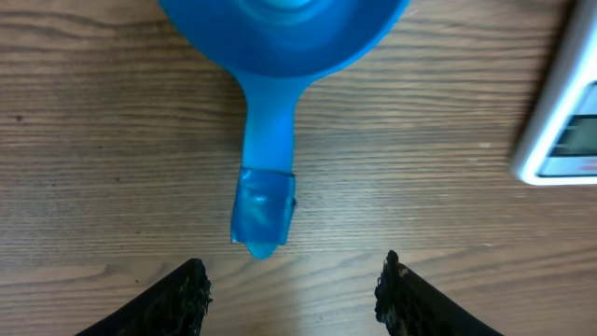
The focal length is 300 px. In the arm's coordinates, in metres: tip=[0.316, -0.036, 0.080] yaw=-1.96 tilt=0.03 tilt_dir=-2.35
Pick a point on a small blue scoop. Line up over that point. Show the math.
Small blue scoop: pixel (281, 41)
Going straight down, the gripper lands at: (295, 204)
Error right in the picture ≈ -0.006 m
Error up in the picture ≈ 0.062 m
Picture right, in the arm's axes = (cos(yaw), sin(yaw)) = (cos(-1.96), sin(-1.96)) = (-0.379, -0.925)
Picture up, in the arm's axes = (-sin(yaw), cos(yaw)) = (0.925, -0.379)
Move = error right * picture right + error up * picture up = -0.006 * (-0.379, -0.925) + 0.062 * (0.925, -0.379) = (0.060, -0.018) m
Target = tip + move = (0.316, -0.036) + (0.060, -0.018) = (0.376, -0.054) m
Length of the move = sqrt(0.060^2 + (-0.018)^2) = 0.063 m
Already lined up (within 0.02 m)? 0.063 >= 0.02, so no
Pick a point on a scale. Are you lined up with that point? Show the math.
Scale: pixel (554, 161)
Going straight down, the gripper lands at: (295, 204)
Error right in the picture ≈ 0.141 m
Error up in the picture ≈ 0.005 m
Picture right, in the arm's axes = (cos(yaw), sin(yaw)) = (cos(-1.96), sin(-1.96)) = (-0.379, -0.925)
Picture up, in the arm's axes = (-sin(yaw), cos(yaw)) = (0.925, -0.379)
Move = error right * picture right + error up * picture up = 0.141 * (-0.379, -0.925) + 0.005 * (0.925, -0.379) = (-0.049, -0.132) m
Target = tip + move = (0.316, -0.036) + (-0.049, -0.132) = (0.267, -0.168) m
Length of the move = sqrt((-0.049)^2 + (-0.132)^2) = 0.141 m
Lined up (within 0.02 m)? 0.141 >= 0.02, so no
